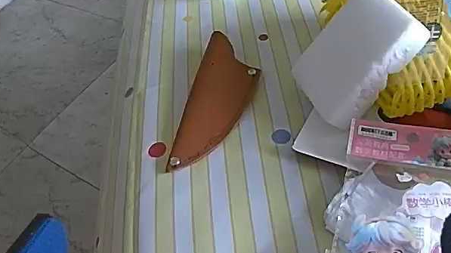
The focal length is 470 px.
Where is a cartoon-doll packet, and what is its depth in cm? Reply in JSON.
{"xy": [395, 251], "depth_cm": 26.3}
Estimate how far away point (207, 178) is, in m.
0.34
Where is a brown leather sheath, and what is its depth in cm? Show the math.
Pixel: (214, 103)
Endpoints: (187, 98), (240, 119)
Apparent span = √((240 - 187)² + (119 - 98)²) = 57 px
Actual span ≈ 4.7 cm
Depth = focal length · actual span / apparent span = 470 · 4.7 / 57 = 38.8 cm
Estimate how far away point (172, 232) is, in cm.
30.6
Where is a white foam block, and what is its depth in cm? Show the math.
Pixel: (357, 54)
Endpoints: (312, 105), (400, 4)
Apparent span = √((400 - 312)² + (105 - 4)²) = 134 px
Actual span ≈ 10.1 cm
Depth = focal length · actual span / apparent span = 470 · 10.1 / 134 = 35.4 cm
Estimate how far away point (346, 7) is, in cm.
35.9
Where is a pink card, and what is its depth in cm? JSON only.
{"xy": [410, 145], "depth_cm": 32.1}
